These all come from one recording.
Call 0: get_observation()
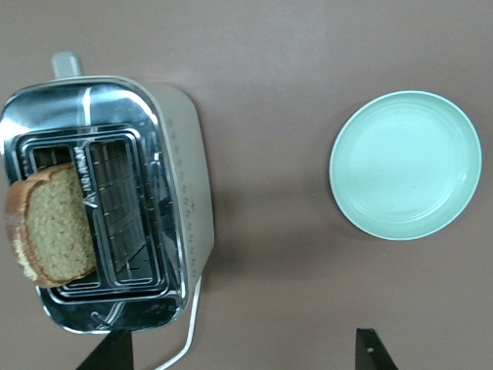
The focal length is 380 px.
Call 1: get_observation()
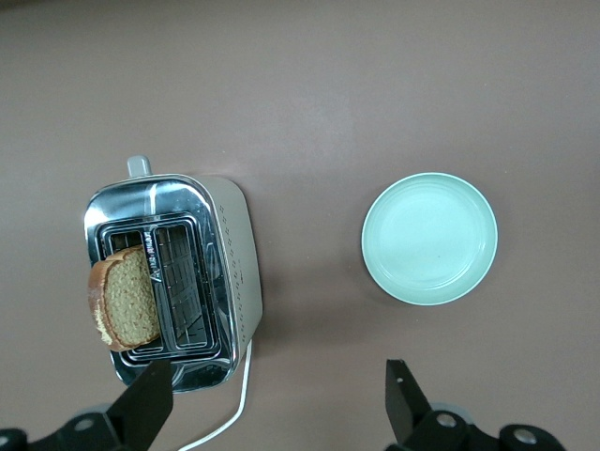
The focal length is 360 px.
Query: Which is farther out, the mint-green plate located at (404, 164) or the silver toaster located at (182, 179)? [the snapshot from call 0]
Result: The mint-green plate
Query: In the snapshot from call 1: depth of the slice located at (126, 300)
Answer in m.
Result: 0.386 metres
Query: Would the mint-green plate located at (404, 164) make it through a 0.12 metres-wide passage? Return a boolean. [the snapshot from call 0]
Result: False
